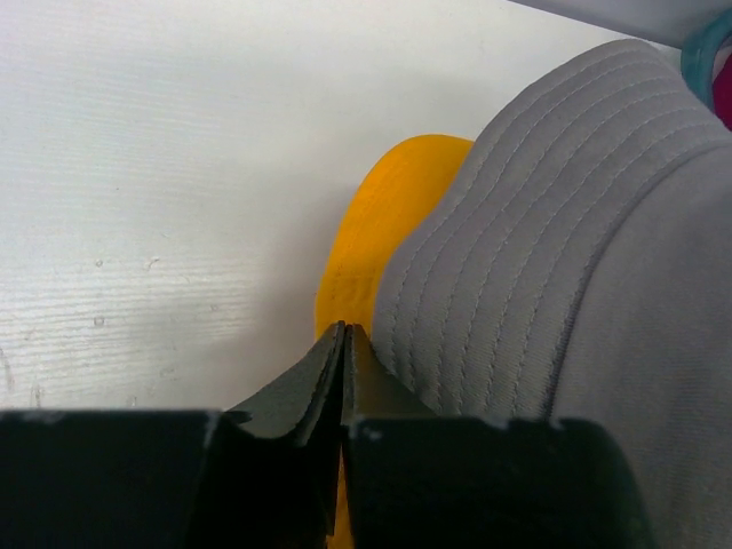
Input: depth of point (665, 388)
Use metres.
Output: About 0.093 m
Input: Depth of point (76, 48) minus depth of point (589, 223), in metres?
Output: About 0.118 m
Input: i need the depth for point (621, 397)
Use metres.
Output: About 0.099 m
